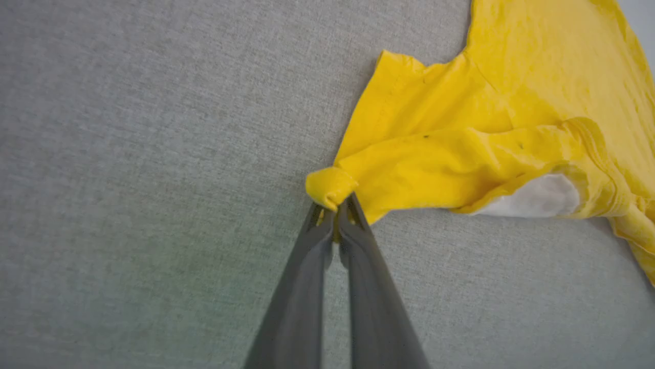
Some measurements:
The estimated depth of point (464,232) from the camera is 0.151 m.
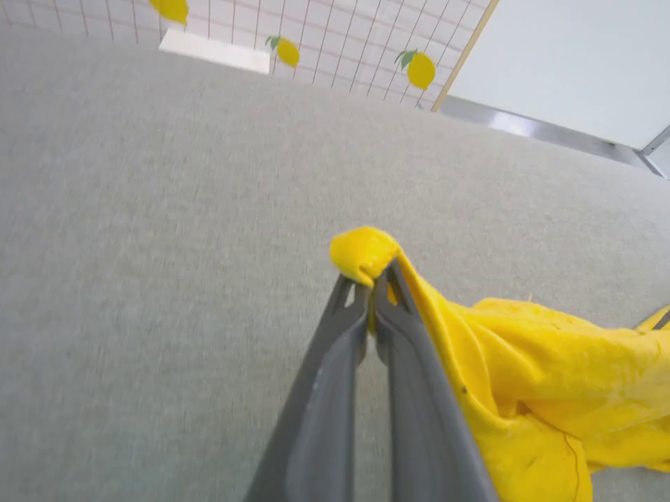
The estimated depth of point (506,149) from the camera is 0.425 m.
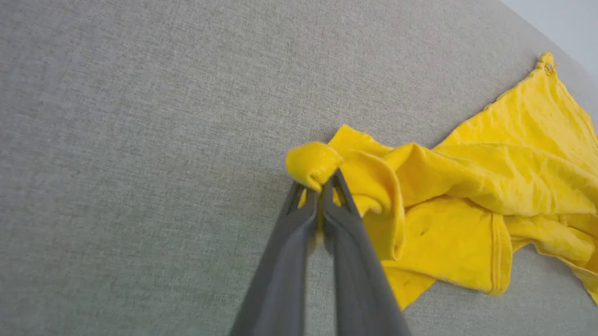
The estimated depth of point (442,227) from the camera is 0.167 m.
